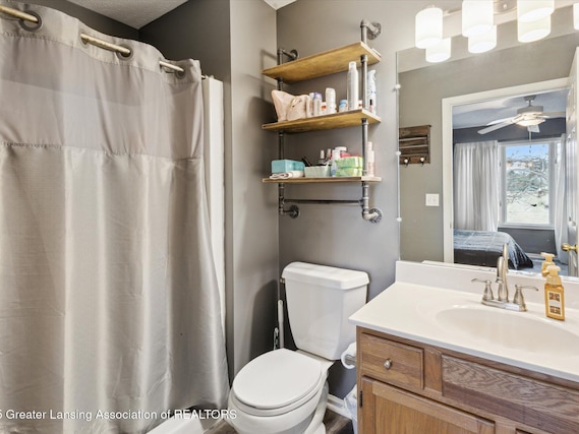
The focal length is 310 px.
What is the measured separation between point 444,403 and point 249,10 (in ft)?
6.58

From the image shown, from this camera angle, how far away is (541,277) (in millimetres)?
1158

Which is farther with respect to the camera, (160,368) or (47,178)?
(160,368)

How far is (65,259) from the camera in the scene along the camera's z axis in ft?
3.79

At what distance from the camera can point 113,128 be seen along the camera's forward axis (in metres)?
1.31

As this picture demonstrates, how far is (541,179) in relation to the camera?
117cm

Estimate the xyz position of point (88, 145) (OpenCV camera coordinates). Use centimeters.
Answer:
(-80, -28, 124)

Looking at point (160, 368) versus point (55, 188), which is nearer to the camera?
point (55, 188)

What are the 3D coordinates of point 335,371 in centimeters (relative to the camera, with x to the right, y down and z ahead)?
(26, 87, 171)

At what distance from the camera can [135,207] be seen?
53.4 inches

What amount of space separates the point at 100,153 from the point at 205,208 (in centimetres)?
48

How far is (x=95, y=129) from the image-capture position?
4.15 ft

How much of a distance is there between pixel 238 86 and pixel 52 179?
3.19 ft

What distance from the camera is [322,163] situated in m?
1.64

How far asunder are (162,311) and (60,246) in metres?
0.52

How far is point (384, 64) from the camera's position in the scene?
1.50 metres

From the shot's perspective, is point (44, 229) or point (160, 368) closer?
point (44, 229)

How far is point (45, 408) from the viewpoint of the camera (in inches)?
44.8

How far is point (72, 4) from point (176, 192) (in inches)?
51.9

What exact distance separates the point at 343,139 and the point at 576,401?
1.34 metres

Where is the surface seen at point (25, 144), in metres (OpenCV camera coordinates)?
(-0.92, -0.25, 1.09)
